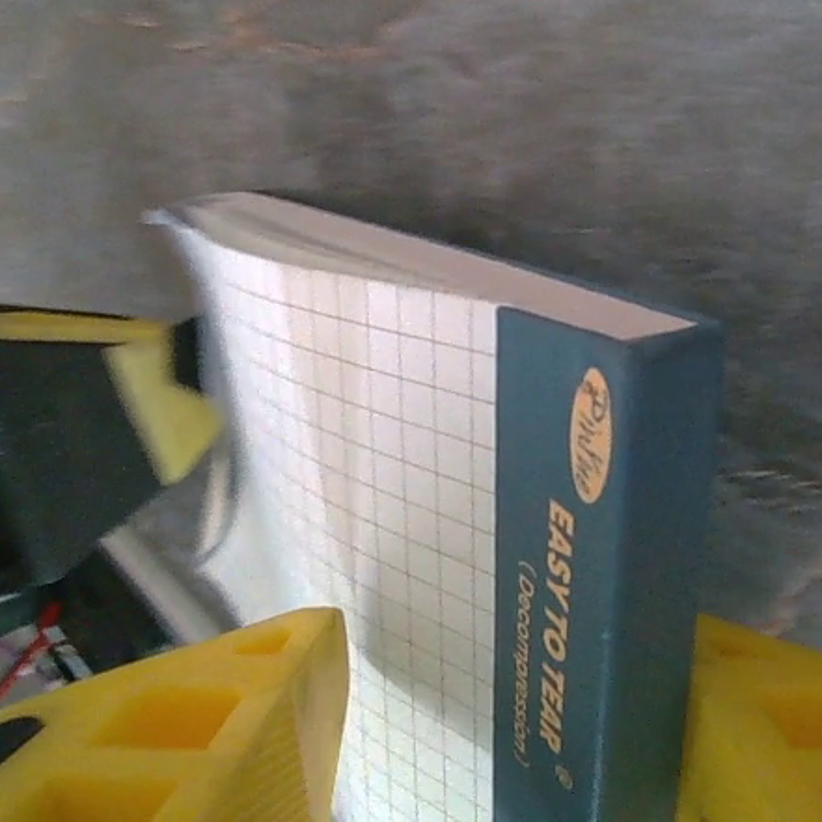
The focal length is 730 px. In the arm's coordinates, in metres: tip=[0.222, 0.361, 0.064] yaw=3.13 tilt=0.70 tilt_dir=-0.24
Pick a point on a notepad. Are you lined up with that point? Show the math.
Notepad: at (397, 485)
Spot straight below the gripper: (498, 642)
Gap right in the picture ≈ -0.012 m
Gap up in the picture ≈ 0.020 m
Picture right, in the arm's axes = (cos(yaw), sin(yaw)) = (cos(3.13), sin(3.13)) = (-1.000, 0.012)
Picture up, in the arm's axes = (-sin(yaw), cos(yaw)) = (-0.012, -1.000)
Move = gap right * picture right + gap up * picture up = -0.012 * (-1.000, 0.012) + 0.020 * (-0.012, -1.000) = (0.012, -0.020) m
New position = tip + move = (0.222, 0.361) + (0.012, -0.020) = (0.234, 0.341) m
Length of the move = sqrt(0.012^2 + (-0.020)^2) = 0.023 m
Lined up (within 0.02 m)? 0.023 >= 0.02, so no
